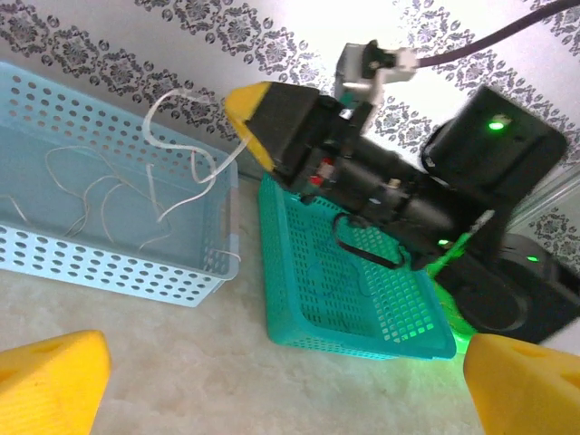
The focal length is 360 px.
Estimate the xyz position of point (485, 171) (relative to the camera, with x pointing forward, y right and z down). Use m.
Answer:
(0.224, 0.127, -0.031)

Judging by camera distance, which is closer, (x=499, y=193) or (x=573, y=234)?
(x=499, y=193)

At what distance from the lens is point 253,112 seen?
0.807 feet

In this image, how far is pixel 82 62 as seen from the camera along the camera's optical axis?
48.5cm

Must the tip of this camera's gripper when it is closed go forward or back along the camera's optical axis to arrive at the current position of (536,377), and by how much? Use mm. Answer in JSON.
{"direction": "back", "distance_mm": 24}

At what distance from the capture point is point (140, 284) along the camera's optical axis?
0.362 meters

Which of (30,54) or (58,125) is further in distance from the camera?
(30,54)

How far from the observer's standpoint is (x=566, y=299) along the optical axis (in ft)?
0.691

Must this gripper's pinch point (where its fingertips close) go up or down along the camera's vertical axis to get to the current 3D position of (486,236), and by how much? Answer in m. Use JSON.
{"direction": "up", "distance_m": 0.023}

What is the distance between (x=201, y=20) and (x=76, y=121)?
208 mm

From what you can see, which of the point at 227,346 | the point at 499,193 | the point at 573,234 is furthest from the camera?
the point at 573,234

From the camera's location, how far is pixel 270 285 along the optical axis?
0.462m

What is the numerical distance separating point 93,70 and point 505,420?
22.92 inches

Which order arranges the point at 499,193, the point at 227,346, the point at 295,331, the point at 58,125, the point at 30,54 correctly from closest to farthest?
1. the point at 499,193
2. the point at 295,331
3. the point at 227,346
4. the point at 58,125
5. the point at 30,54

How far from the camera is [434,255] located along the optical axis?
264 millimetres

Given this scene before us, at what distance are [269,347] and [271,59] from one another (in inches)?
15.74

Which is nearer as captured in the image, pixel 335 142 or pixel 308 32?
pixel 335 142

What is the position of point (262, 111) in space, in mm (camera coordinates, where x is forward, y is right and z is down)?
(246, -15, -75)

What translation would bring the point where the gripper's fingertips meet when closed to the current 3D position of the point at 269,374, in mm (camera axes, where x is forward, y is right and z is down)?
(322, -18, 146)

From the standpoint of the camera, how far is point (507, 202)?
8.79 inches

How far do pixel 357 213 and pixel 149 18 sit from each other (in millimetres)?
394

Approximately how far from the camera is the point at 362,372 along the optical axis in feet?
1.627

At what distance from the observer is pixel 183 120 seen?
0.571 m

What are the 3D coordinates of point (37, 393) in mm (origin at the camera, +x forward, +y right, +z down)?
(70, -49, 34)

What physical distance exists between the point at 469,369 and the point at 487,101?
182mm

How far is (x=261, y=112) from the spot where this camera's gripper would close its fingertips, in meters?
0.188

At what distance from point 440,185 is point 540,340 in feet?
0.384
